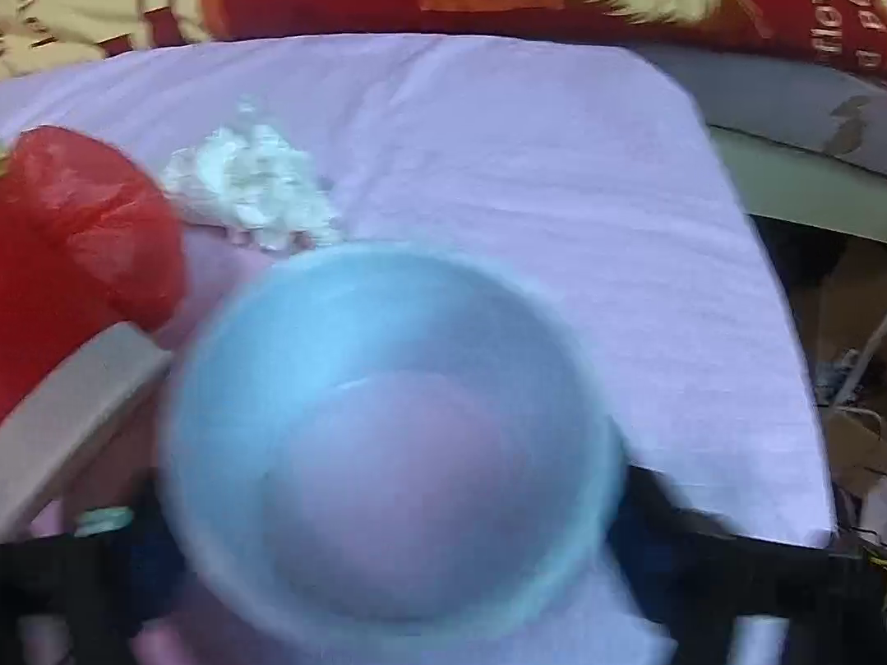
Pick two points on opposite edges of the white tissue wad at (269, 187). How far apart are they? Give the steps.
Real size ≈ 4.6 cm
Endpoints: (212, 227), (310, 159)
Size in the image = √((310 - 212)² + (227 - 159)²) = 119 px
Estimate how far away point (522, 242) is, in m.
0.18
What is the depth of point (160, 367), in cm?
10.8
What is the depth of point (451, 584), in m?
0.11
